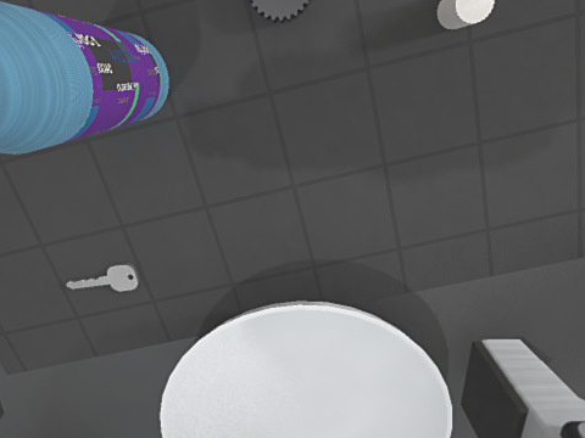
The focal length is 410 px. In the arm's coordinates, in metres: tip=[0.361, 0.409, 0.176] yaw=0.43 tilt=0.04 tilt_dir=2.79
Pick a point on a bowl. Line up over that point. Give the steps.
Bowl: pixel (306, 388)
Spot straight below the gripper: (274, 188)
Error right in the image ≈ 0.021 m
Error up in the image ≈ -0.149 m
Image right, in the arm's axes = (cos(yaw), sin(yaw)) = (cos(0.43), sin(0.43)) = (0.909, 0.417)
Image up, in the arm's axes = (-sin(yaw), cos(yaw)) = (-0.417, 0.909)
Move = error right * image right + error up * image up = 0.021 * (0.909, 0.417) + (-0.149) * (-0.417, 0.909) = (0.081, -0.127) m
Target = tip + move = (0.361, 0.409) + (0.081, -0.127) = (0.442, 0.282) m
Distance to move = sqrt(0.081^2 + (-0.127)^2) = 0.151 m
Lined up to begin with (within 0.02 m)? 0.151 >= 0.02, so no
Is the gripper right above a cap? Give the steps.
Cap: pixel (464, 7)
Spot straight below the gripper: (274, 188)
Error right in the image ≈ 0.093 m
Error up in the image ≈ 0.095 m
Image right, in the arm's axes = (cos(yaw), sin(yaw)) = (cos(0.43), sin(0.43)) = (0.909, 0.417)
Image up, in the arm's axes = (-sin(yaw), cos(yaw)) = (-0.417, 0.909)
Move = error right * image right + error up * image up = 0.093 * (0.909, 0.417) + 0.095 * (-0.417, 0.909) = (0.045, 0.125) m
Target = tip + move = (0.361, 0.409) + (0.045, 0.125) = (0.406, 0.534) m
Distance to move = sqrt(0.045^2 + 0.125^2) = 0.133 m
Lined up (within 0.02 m)? 0.133 >= 0.02, so no
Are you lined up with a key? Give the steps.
Key: pixel (112, 279)
Spot straight below the gripper: (274, 188)
Error right in the image ≈ -0.108 m
Error up in the image ≈ -0.060 m
Image right, in the arm's axes = (cos(yaw), sin(yaw)) = (cos(0.43), sin(0.43)) = (0.909, 0.417)
Image up, in the arm's axes = (-sin(yaw), cos(yaw)) = (-0.417, 0.909)
Move = error right * image right + error up * image up = -0.108 * (0.909, 0.417) + (-0.060) * (-0.417, 0.909) = (-0.073, -0.100) m
Target = tip + move = (0.361, 0.409) + (-0.073, -0.100) = (0.288, 0.309) m
Distance to move = sqrt((-0.073)^2 + (-0.100)^2) = 0.124 m
Lined up (within 0.02 m)? 0.124 >= 0.02, so no
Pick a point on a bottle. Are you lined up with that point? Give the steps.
Bottle: pixel (61, 78)
Spot straight below the gripper: (274, 188)
Error right in the image ≈ -0.059 m
Error up in the image ≈ 0.064 m
Image right, in the arm's axes = (cos(yaw), sin(yaw)) = (cos(0.43), sin(0.43)) = (0.909, 0.417)
Image up, in the arm's axes = (-sin(yaw), cos(yaw)) = (-0.417, 0.909)
Move = error right * image right + error up * image up = -0.059 * (0.909, 0.417) + 0.064 * (-0.417, 0.909) = (-0.080, 0.034) m
Target = tip + move = (0.361, 0.409) + (-0.080, 0.034) = (0.281, 0.443) m
Distance to move = sqrt((-0.080)^2 + 0.034^2) = 0.087 m
Lined up (within 0.02 m)? 0.087 >= 0.02, so no
